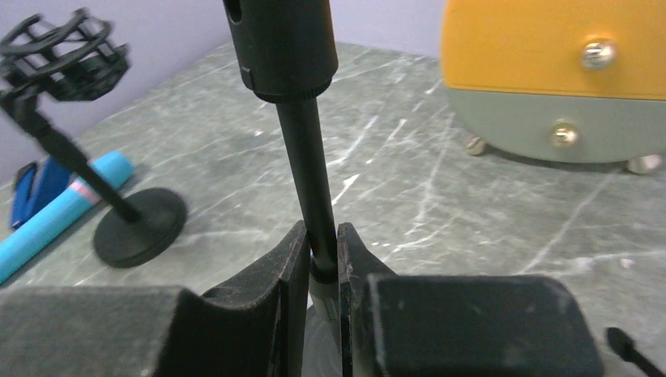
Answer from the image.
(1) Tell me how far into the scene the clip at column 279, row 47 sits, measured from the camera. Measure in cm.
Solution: Roughly 7.6 cm from the viewpoint.
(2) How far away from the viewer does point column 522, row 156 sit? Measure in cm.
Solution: Its depth is about 37.3 cm.
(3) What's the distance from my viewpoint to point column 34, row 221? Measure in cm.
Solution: 40.5 cm or so.
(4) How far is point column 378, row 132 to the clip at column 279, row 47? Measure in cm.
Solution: Looks like 37.8 cm.
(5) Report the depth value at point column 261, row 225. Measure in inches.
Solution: Close to 14.9 in.
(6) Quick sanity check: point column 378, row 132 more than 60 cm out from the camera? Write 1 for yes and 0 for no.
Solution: 0
